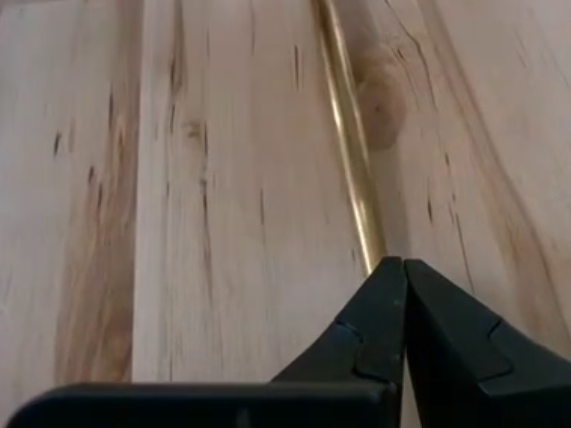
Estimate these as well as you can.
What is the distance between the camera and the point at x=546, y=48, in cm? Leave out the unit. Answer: 13.8
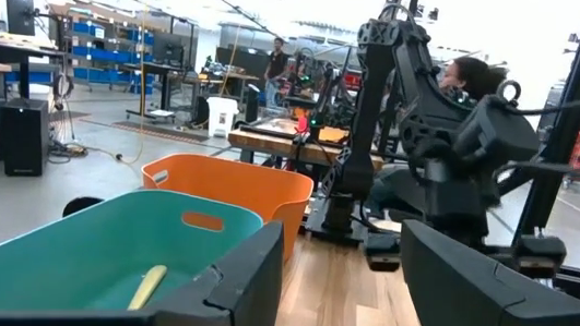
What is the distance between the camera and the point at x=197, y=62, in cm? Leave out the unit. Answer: 564.3
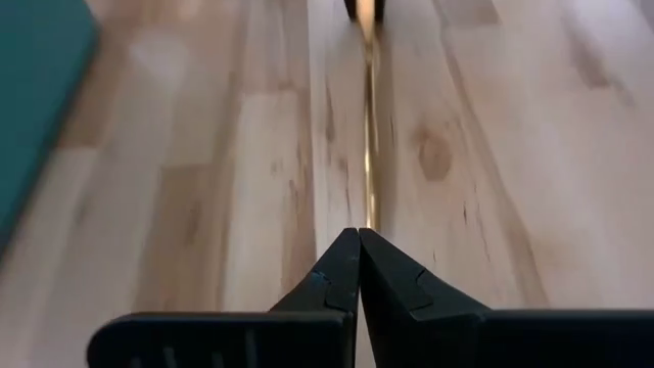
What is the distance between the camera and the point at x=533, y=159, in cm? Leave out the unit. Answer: 17.2
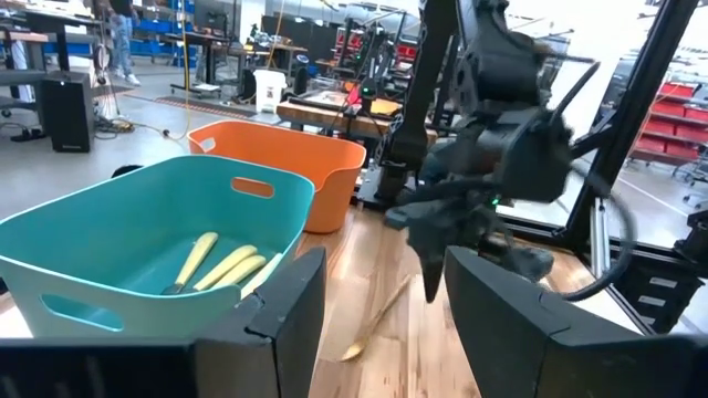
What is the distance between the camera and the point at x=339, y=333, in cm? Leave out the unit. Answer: 38.7
